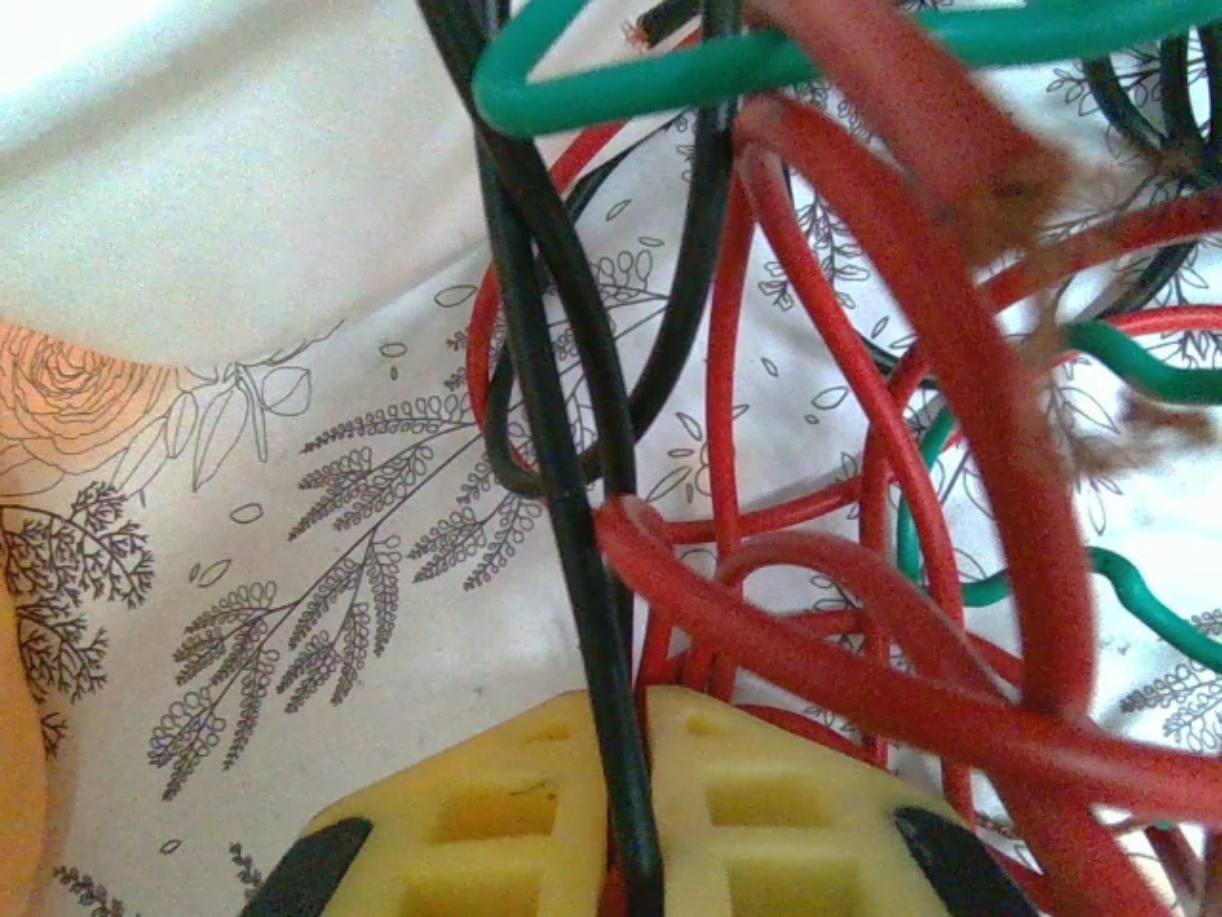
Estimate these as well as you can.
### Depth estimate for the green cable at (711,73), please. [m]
~0.048 meters

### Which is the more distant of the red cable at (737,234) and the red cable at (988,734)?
The red cable at (737,234)

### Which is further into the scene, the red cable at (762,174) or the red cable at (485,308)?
The red cable at (485,308)

